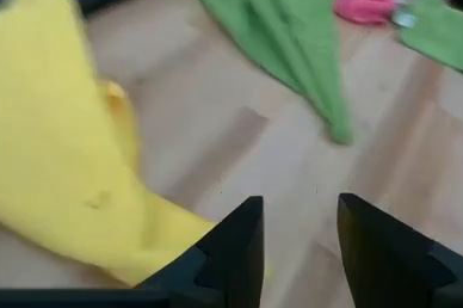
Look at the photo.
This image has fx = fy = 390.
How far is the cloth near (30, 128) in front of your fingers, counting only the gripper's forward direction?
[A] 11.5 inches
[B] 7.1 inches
[B] 7.1 inches
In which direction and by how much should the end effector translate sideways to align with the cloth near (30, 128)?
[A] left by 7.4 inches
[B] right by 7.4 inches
[A] left by 7.4 inches
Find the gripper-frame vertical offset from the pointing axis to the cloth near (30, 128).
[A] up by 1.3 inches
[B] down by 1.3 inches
[B] down by 1.3 inches
